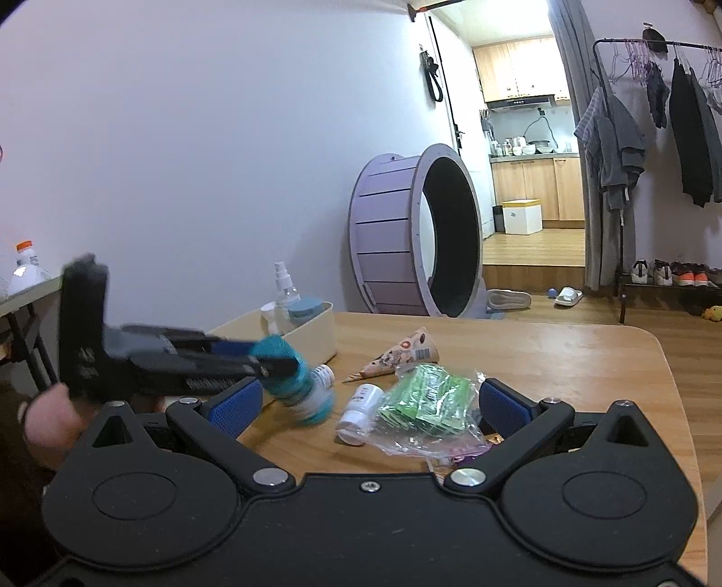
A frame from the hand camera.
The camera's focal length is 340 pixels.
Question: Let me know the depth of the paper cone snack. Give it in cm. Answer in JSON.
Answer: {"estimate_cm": 39.1}

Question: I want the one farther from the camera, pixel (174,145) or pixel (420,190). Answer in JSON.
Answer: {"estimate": "pixel (420,190)"}

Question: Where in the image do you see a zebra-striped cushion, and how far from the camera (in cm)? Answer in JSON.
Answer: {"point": null, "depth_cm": null}

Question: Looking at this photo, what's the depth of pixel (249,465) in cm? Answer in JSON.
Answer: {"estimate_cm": 6.1}

